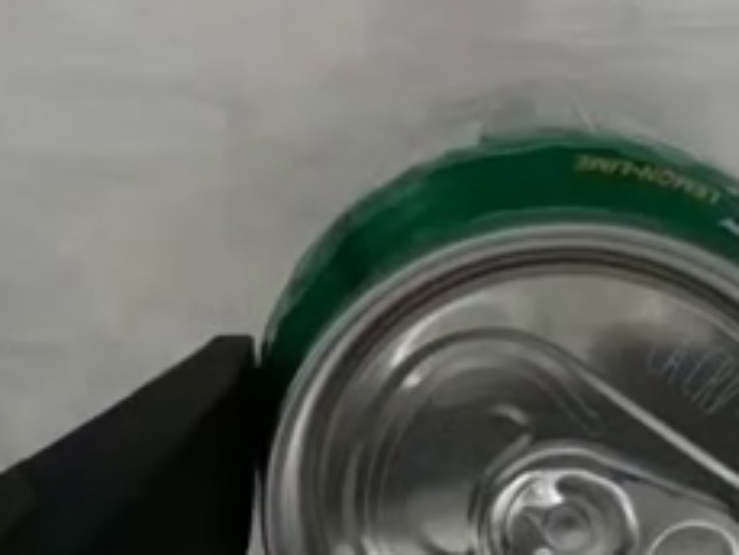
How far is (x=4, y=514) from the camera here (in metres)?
0.071

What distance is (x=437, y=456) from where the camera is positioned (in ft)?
0.316

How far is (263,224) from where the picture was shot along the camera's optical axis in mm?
217

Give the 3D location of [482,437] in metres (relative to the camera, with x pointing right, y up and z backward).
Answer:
(0.010, -0.014, -0.096)

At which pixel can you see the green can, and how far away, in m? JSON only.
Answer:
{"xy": [563, 482], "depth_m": 0.095}

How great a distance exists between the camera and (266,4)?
0.206 meters

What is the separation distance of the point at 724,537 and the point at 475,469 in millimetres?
23

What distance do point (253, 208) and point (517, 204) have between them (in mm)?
126

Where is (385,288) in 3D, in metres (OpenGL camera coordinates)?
(0.002, -0.001, -0.094)

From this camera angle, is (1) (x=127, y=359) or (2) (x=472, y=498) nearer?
(2) (x=472, y=498)

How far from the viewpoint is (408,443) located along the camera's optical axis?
0.316ft

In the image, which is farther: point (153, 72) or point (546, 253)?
point (153, 72)

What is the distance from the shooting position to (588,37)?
0.205m

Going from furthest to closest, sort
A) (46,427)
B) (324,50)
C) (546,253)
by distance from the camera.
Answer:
(46,427)
(324,50)
(546,253)

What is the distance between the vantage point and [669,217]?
9.5 cm

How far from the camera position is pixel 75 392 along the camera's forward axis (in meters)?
0.228

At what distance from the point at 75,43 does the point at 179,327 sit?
0.062 metres

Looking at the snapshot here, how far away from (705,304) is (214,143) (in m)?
0.140
